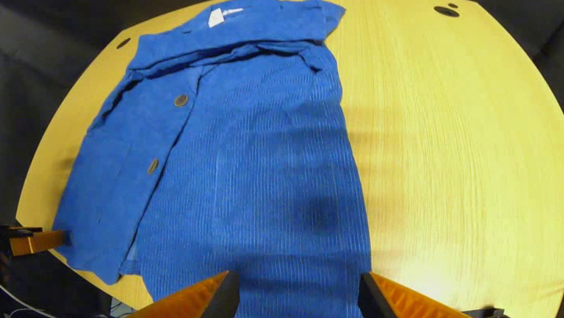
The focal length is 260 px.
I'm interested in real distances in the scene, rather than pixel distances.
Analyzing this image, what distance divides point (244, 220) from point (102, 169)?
0.789 feet

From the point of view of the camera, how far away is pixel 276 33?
31.9 centimetres

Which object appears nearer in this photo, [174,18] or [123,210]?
[123,210]

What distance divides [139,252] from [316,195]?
0.194m

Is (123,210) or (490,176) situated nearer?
(490,176)

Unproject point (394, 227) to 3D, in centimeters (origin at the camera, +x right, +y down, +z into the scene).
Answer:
(9.5, 6.4, 18.9)

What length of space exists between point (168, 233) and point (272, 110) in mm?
181

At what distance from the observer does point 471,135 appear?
0.214 meters

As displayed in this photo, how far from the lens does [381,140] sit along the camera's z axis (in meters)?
0.234

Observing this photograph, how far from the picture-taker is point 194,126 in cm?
28.5

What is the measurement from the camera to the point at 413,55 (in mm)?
292

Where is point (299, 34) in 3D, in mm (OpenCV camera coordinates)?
(22, -197, 309)

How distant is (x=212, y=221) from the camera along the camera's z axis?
220 mm

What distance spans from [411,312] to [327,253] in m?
0.105

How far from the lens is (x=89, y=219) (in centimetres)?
25.7

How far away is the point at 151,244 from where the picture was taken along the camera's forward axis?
8.59 inches

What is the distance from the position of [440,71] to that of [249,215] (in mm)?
308

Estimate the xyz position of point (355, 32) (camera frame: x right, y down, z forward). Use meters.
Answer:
(0.112, -0.230, 0.340)

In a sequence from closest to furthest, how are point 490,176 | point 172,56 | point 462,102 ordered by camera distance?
point 490,176
point 462,102
point 172,56

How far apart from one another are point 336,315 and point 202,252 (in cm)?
13.1

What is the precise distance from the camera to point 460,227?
0.568 feet

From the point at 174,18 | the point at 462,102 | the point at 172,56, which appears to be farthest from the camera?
the point at 174,18
